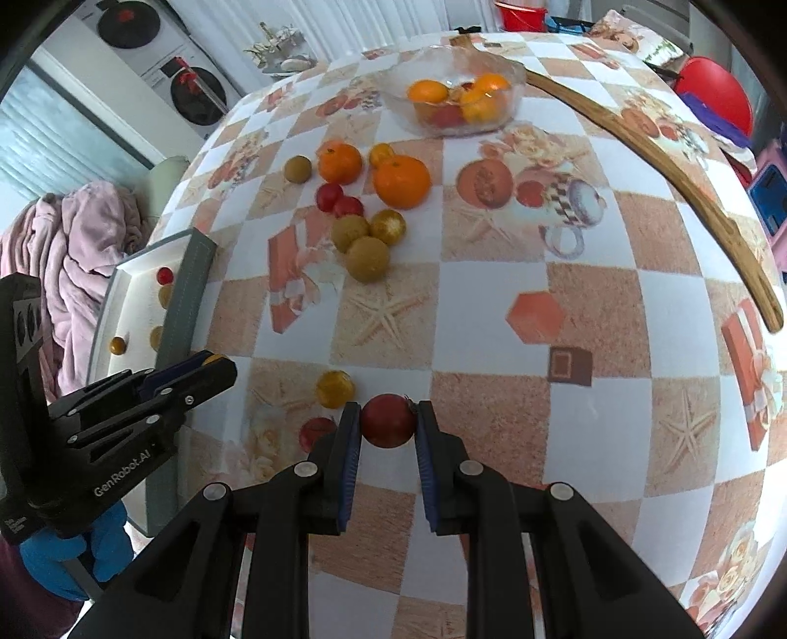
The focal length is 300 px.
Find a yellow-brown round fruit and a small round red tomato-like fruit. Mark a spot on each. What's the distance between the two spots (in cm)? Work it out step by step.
Yellow-brown round fruit: at (367, 260), depth ≈ 17.1 cm
Small round red tomato-like fruit: at (326, 196), depth ≈ 20.7 cm
Gap in the image plane ≈ 7.0 cm
Depth gap = 20.7 − 17.1 = 3.6 cm
Straight-line distance = √(gap in the image plane² + depth gap²) = √(7.0² + 3.6²) = 7.9 cm
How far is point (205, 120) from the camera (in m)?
1.341
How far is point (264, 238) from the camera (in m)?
0.238
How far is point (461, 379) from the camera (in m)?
0.152
